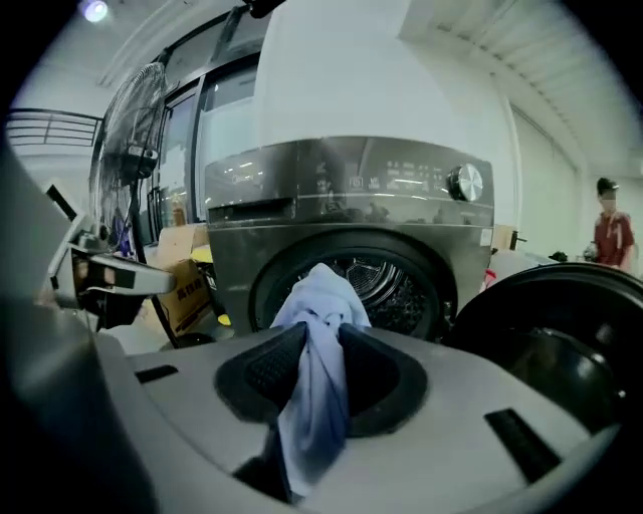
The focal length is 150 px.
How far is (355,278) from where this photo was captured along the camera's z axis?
767 millimetres

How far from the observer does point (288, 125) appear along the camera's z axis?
0.858 m

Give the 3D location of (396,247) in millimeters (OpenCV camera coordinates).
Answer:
(123, -8, 239)

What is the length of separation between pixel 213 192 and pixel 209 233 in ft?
0.271

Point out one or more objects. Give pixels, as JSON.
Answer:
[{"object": "cloth", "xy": [315, 311]}]

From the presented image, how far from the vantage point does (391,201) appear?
210 mm

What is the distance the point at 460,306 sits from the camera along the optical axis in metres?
0.250

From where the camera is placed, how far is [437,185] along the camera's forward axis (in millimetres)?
198

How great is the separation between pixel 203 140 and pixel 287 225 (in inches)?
79.03

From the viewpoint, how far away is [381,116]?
799mm

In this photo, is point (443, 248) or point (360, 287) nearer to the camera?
point (443, 248)

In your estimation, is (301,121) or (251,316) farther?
(301,121)

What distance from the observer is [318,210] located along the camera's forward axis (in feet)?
0.732

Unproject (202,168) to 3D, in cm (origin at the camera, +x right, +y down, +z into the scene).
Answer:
(-132.7, -93.0, 128.3)

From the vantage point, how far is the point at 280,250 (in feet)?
0.814

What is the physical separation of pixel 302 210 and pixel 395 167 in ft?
0.511

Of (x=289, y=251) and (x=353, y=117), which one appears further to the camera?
(x=353, y=117)

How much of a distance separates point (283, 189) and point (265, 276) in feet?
0.534
